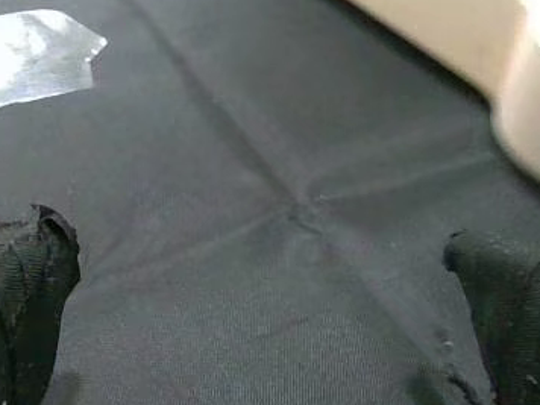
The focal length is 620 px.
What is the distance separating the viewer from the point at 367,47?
228mm

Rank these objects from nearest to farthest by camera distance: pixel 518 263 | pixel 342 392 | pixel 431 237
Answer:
pixel 518 263 < pixel 342 392 < pixel 431 237

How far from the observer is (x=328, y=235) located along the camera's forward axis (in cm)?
16.6

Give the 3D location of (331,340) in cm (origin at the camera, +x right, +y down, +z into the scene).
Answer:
(1.4, 3.2, 14.4)

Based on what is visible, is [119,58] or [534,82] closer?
[534,82]

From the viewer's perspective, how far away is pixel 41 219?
93 mm

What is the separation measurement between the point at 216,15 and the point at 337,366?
0.151 meters

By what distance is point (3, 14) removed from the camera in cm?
22.4

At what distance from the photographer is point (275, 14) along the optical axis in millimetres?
241

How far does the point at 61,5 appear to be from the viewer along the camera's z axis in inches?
9.13

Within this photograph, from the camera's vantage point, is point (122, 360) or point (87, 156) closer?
point (122, 360)

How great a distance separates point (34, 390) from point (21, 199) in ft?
0.309

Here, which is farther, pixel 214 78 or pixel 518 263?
pixel 214 78

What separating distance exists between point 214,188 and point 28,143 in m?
0.059

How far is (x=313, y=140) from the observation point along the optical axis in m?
0.192

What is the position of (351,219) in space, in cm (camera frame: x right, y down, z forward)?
(2.2, 0.5, 17.1)

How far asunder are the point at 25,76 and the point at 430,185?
13.6cm

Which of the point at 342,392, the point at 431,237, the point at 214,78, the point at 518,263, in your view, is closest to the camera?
the point at 518,263

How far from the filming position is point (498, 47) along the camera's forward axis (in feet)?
0.659

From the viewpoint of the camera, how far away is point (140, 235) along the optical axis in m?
0.160

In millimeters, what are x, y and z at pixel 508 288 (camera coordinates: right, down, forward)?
(34, 12, 91)

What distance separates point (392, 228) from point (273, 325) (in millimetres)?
46
